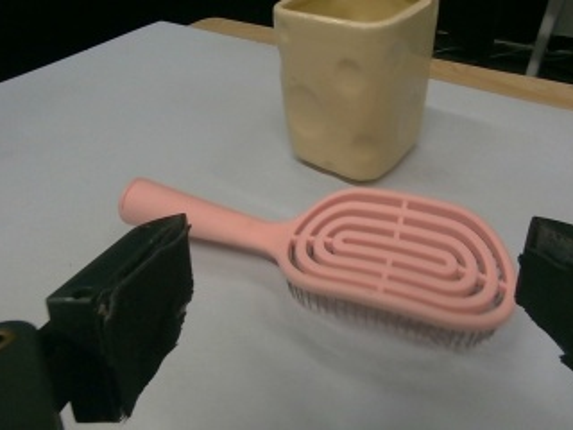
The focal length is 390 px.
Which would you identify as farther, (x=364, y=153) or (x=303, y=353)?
(x=364, y=153)

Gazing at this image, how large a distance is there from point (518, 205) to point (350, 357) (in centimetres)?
15.4

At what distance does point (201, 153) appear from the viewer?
1.069 feet

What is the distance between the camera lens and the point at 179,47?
505mm

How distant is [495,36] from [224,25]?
130.3cm

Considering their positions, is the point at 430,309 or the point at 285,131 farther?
the point at 285,131

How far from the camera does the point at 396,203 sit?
0.21 m

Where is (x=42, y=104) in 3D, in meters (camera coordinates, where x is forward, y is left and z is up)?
(0.423, 0.255, 0.115)

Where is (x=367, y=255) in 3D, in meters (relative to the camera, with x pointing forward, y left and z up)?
(0.188, -0.040, -0.020)

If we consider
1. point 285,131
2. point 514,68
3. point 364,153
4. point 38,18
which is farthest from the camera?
point 514,68

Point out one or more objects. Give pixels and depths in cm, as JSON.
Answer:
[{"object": "hairbrush", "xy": [366, 251], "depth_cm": 19.0}, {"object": "cup", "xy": [351, 85], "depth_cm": 22.1}]

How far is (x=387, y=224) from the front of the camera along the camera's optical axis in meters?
0.20

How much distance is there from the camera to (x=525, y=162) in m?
0.27

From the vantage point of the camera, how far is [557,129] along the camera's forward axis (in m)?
0.30

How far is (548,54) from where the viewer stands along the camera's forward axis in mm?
1600

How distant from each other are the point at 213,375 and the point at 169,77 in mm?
355

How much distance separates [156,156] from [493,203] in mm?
261

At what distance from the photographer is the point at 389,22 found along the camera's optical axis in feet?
0.65
